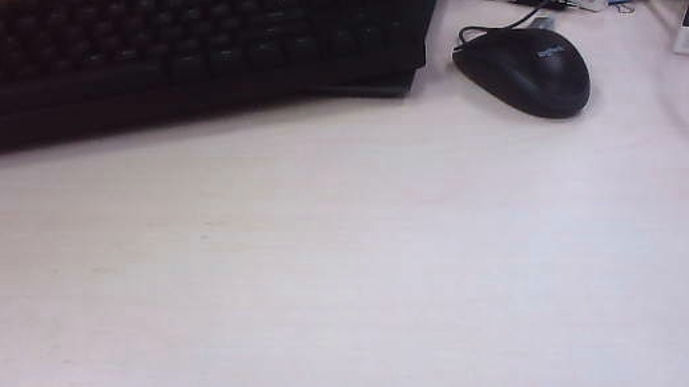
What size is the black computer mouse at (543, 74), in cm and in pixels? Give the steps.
True size ~ 8.5 cm
Edge pixels: (481, 37), (587, 101)
Apparent size = sqrt((587 - 481)**2 + (101 - 37)**2) = 124 px
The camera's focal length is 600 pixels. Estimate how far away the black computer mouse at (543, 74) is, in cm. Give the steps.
Distance from the camera = focal length * true size / apparent size = 600 * 8.5 / 124 = 41.1 cm
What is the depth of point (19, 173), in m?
0.359
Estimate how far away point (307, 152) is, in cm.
37.0
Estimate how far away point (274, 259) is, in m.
0.296
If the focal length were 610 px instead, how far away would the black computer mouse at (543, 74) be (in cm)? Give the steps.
Distance from the camera = focal length * true size / apparent size = 610 * 8.5 / 124 = 41.8 cm
